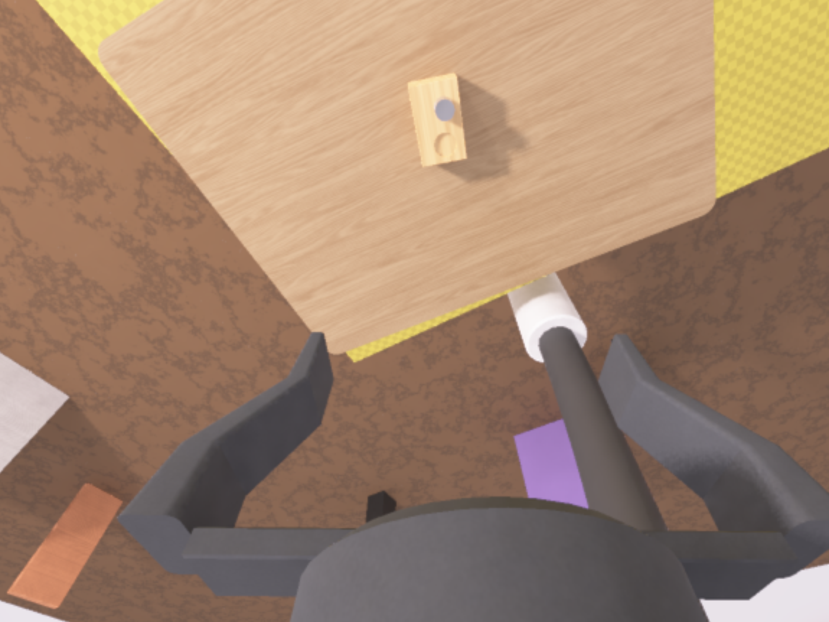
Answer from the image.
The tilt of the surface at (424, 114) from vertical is 90 degrees.
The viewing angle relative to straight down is 34 degrees.
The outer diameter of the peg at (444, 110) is 2 cm.
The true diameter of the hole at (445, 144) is 2 cm.
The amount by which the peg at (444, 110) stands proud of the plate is 2 cm.
